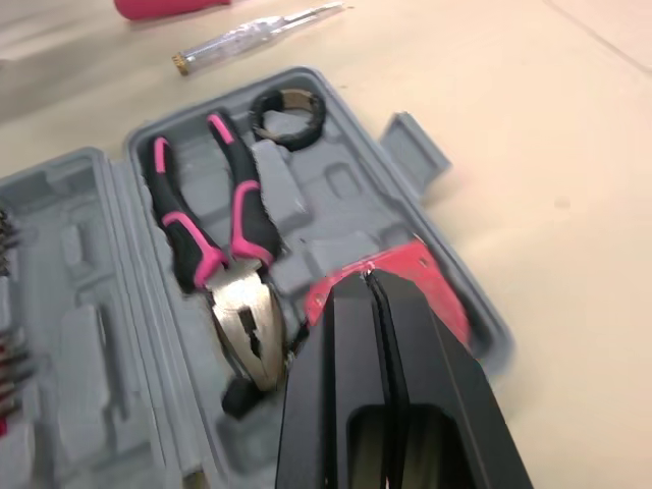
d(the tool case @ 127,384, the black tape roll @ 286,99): 17.3 cm
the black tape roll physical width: 4.3 cm
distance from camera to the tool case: 16.1 cm
